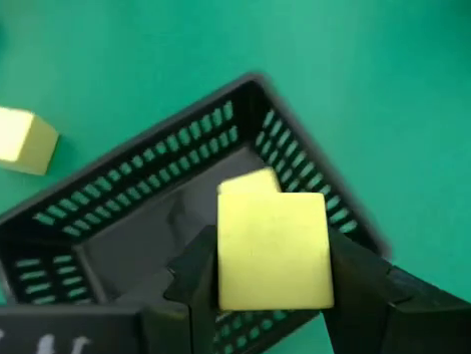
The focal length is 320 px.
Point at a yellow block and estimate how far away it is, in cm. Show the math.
Pixel: (273, 250)
Endpoints: (273, 192), (276, 309)
Span in the image = √((276 − 273)² + (309 − 192)²) = 117 px
Actual span ≈ 3.0 cm
Depth = focal length × actual span ÷ span in the image = 320 × 3.0 ÷ 117 = 8.2 cm
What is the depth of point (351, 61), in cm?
22.2
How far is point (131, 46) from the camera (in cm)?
23.7
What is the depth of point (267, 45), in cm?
23.0
